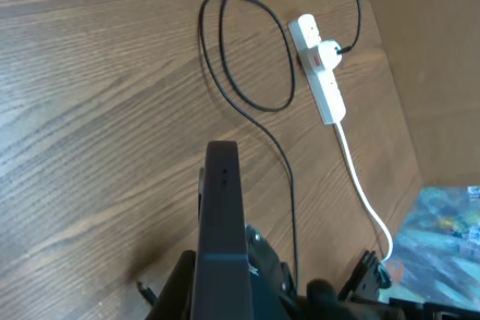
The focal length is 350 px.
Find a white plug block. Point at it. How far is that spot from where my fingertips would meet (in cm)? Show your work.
Where the fingertips would meet: at (220, 269), depth ≈ 9.5 cm
White plug block: at (321, 60), depth ≈ 61.3 cm
Forward = object depth − fingertip depth = 61.3 − 9.5 = 51.8 cm
Right of the fingertips ≈ 17.0 cm
Down from the fingertips ≈ -17.9 cm
Straight-line distance = √(forward² + right² + down²) = √(51.8² + 17.0² + (-17.9)²) = 57.4 cm
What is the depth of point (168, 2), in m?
0.461
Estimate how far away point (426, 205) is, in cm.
104.7
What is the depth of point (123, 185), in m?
0.389
